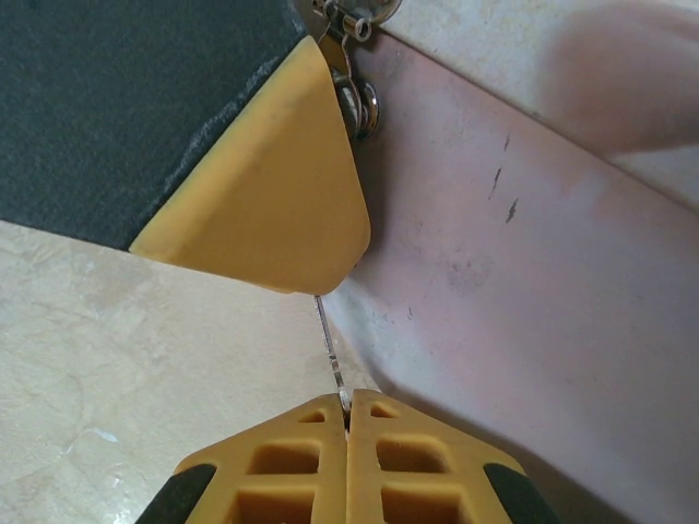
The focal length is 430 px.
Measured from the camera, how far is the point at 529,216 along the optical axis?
0.244ft

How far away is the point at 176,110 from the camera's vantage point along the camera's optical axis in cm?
6.2

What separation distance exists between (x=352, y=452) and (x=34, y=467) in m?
0.18

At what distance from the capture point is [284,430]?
0.245ft

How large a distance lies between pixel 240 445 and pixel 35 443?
16.8cm

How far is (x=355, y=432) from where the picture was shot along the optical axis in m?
0.07

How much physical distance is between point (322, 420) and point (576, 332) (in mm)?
48

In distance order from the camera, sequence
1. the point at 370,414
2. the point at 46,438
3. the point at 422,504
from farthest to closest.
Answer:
1. the point at 46,438
2. the point at 370,414
3. the point at 422,504

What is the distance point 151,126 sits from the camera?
0.06 meters

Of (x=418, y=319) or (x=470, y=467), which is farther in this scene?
(x=418, y=319)

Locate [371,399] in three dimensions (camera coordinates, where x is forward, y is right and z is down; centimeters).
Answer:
(8.7, 0.4, 2.8)

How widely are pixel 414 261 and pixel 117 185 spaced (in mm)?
59

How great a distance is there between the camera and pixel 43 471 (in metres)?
0.18

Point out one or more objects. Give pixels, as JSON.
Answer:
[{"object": "key", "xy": [329, 344]}]

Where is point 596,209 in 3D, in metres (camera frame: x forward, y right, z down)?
(0.067, 0.039, -0.008)

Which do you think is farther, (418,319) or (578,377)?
(418,319)

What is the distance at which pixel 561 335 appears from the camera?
7.2cm

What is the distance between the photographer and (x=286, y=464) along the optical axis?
2.93 inches
